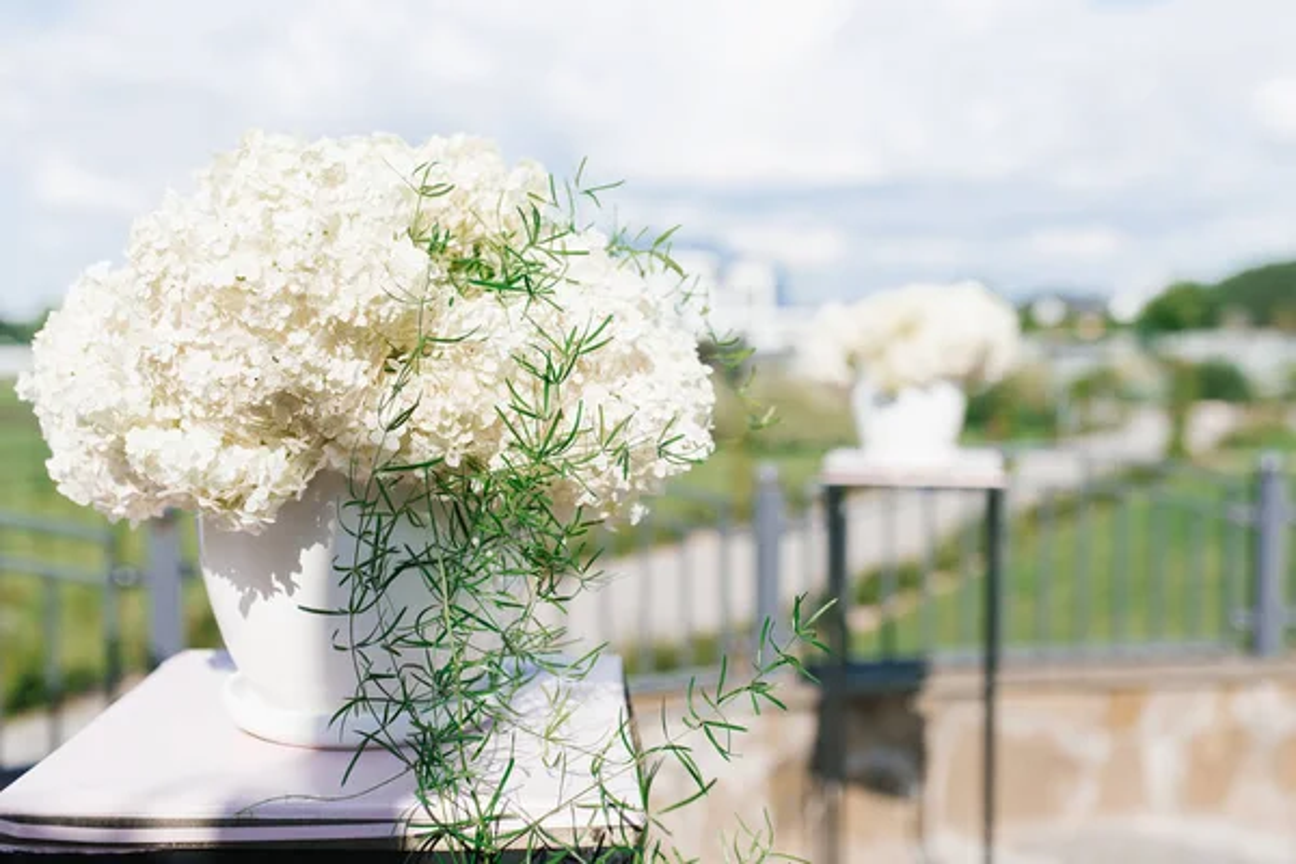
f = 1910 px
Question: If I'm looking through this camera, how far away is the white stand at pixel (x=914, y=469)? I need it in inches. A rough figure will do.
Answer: approximately 146 in

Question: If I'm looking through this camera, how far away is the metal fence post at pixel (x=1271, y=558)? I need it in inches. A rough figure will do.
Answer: approximately 195 in

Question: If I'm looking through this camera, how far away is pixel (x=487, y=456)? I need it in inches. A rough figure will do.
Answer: approximately 73 in

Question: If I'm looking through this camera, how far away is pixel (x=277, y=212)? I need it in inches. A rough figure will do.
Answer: approximately 72 in

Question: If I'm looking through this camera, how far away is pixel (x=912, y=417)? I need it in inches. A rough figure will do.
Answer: approximately 149 in

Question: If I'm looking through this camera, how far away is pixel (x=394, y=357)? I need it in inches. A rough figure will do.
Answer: approximately 73 in

